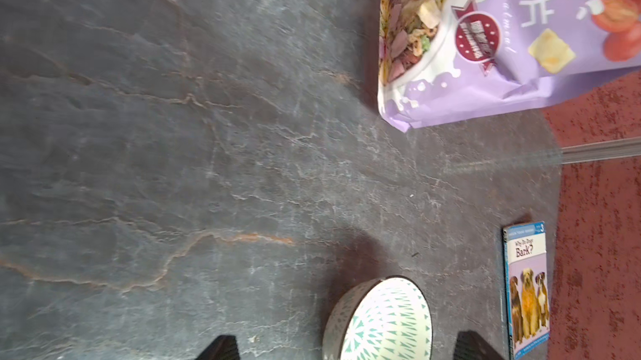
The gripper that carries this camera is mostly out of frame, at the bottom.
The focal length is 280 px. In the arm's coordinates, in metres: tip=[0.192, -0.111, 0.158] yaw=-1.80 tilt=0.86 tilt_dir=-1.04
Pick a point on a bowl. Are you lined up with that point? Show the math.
Bowl: pixel (376, 341)
Where the gripper would land if lowered vertically: (215, 273)
Gap right in the picture ~ 0.151 m
Gap up in the picture ~ -0.081 m
Picture right, in the arm's axes = (cos(yaw), sin(yaw)) = (cos(-1.80), sin(-1.80)) = (-0.227, -0.974)
Picture up, in the arm's axes = (-sin(yaw), cos(yaw)) = (0.974, -0.227)
Move = gap right * picture right + gap up * picture up = 0.151 * (-0.227, -0.974) + (-0.081) * (0.974, -0.227) = (-0.113, -0.129) m
Target = tip + move = (0.192, -0.111) + (-0.113, -0.129) = (0.079, -0.240) m
Distance to move = sqrt((-0.113)**2 + (-0.129)**2) = 0.171 m
Lined up (within 0.02 m)? 0.171 >= 0.02, so no
